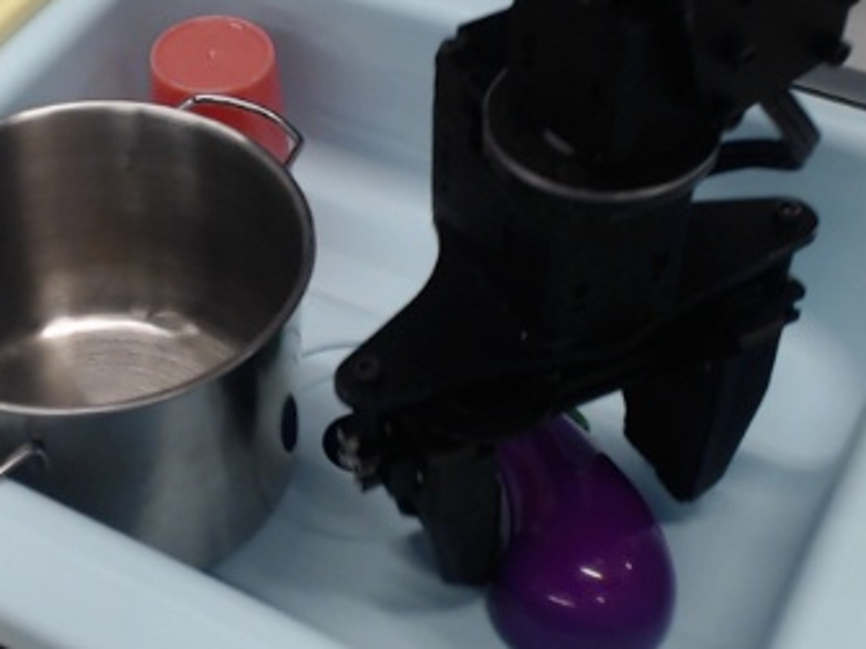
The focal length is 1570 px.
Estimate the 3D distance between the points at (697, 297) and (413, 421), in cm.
5.9
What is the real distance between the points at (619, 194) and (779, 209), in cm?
7.3
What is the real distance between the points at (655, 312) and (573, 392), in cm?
2.7
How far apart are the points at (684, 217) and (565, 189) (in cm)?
3.3
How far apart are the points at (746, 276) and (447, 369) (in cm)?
7.0
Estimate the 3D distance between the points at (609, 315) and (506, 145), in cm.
4.4
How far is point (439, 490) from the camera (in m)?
0.297
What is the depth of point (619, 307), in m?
0.287
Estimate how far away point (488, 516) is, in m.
0.310
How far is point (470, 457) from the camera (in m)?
0.294
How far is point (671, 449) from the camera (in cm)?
34.5
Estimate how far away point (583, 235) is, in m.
0.268
